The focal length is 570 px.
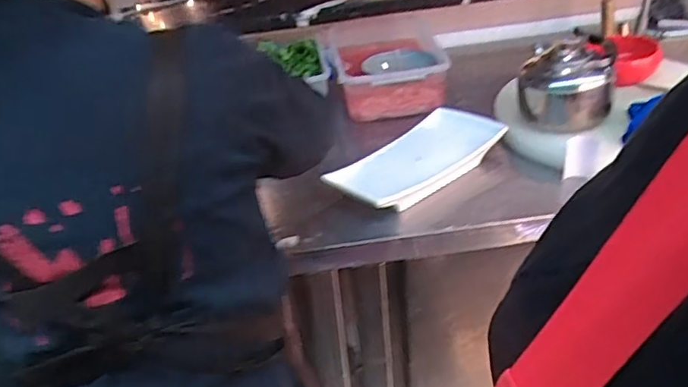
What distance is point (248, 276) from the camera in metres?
0.58

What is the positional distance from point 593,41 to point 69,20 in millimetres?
923

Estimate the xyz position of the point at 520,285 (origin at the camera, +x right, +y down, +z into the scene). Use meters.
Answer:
(0.096, 0.050, 0.314)

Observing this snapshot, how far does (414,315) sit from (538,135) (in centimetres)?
41.1

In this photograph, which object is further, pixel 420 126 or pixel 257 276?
pixel 420 126

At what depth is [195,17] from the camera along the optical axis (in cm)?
168.2

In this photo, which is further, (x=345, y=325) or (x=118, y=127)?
(x=345, y=325)

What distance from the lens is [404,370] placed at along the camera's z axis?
1.14m

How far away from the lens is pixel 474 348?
1137 mm

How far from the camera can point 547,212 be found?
949mm

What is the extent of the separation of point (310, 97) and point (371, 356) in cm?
56.9

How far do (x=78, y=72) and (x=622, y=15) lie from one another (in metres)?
1.39

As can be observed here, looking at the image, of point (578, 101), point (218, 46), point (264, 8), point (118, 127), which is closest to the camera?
point (118, 127)

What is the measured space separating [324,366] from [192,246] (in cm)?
70.5

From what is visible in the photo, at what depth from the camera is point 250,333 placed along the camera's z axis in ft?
2.00

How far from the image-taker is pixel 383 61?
4.541ft

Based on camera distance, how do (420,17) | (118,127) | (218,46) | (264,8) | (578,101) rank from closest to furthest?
(118,127), (218,46), (578,101), (264,8), (420,17)

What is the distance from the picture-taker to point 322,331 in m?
1.10

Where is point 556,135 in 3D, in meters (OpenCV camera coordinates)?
(0.395, -0.109, 1.073)

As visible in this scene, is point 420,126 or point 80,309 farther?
point 420,126

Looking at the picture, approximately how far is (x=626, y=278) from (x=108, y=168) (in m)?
0.40

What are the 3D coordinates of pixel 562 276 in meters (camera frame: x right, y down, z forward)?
(0.105, 0.040, 0.277)

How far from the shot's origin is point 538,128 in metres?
1.09
